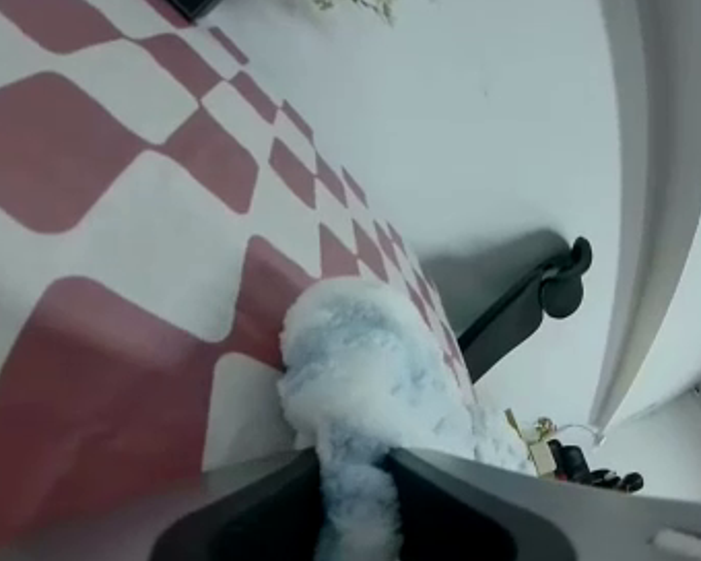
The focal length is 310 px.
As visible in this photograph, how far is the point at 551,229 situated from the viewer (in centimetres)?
75.0

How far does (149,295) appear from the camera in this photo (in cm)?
10.2

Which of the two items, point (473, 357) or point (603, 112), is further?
point (473, 357)

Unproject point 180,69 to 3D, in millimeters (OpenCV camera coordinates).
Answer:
(-132, -167, 200)

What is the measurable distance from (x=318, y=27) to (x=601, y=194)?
2.531ft

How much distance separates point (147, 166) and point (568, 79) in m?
0.702

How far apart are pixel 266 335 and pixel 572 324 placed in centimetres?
139.5

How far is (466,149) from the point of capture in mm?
573

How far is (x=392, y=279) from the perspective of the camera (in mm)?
414

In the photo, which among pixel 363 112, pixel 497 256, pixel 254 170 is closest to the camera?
pixel 254 170

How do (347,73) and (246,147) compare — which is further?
(347,73)

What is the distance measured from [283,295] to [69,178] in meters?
0.120

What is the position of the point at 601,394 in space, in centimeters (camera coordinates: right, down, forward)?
(209.2, 93.2, 207.4)

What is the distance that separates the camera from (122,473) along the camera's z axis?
0.065 metres

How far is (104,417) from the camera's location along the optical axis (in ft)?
0.226

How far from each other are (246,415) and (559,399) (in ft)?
8.036

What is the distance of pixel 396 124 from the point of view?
524mm

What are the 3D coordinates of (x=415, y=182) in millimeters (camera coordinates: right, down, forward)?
(132, -201, 615)

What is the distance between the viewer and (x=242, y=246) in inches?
6.59

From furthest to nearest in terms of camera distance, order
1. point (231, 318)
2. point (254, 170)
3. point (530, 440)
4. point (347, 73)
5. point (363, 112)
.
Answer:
point (530, 440) → point (363, 112) → point (347, 73) → point (254, 170) → point (231, 318)

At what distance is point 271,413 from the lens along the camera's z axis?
12.5cm

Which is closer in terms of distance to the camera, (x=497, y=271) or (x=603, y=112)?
(x=603, y=112)

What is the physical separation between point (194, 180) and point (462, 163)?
0.567 metres
